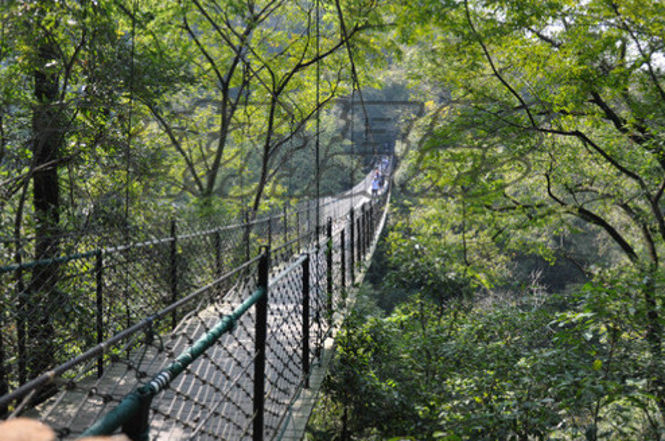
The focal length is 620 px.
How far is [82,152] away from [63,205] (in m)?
0.86

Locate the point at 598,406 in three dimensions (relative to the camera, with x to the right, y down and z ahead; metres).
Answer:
(0.96, 0.67, 2.28)

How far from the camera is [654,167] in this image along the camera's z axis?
6.56m

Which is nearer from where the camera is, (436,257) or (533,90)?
(533,90)

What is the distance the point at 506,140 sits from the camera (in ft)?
20.0

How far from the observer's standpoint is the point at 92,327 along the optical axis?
3.11 m

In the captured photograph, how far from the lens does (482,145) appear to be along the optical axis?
6.80 metres

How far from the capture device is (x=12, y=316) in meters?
2.52

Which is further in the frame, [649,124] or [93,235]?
[649,124]

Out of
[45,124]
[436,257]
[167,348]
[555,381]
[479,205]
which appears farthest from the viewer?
[436,257]

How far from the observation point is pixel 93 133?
12.5 feet

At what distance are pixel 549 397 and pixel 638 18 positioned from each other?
3537mm

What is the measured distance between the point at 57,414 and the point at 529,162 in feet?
21.7

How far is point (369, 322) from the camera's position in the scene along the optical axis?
16.7 ft

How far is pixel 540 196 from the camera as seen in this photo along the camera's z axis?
8814mm

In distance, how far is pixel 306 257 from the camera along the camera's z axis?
234 cm

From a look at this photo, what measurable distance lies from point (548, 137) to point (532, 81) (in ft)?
4.43

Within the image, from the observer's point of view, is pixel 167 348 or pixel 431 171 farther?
pixel 431 171

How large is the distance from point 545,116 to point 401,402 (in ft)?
11.7

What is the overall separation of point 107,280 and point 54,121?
1.13 meters

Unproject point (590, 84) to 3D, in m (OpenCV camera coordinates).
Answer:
(2.19, -1.16, 5.24)

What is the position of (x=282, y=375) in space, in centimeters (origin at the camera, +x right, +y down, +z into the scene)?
(-18, 56, 225)

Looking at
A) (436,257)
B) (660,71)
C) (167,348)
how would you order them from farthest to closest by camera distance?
1. (436,257)
2. (660,71)
3. (167,348)
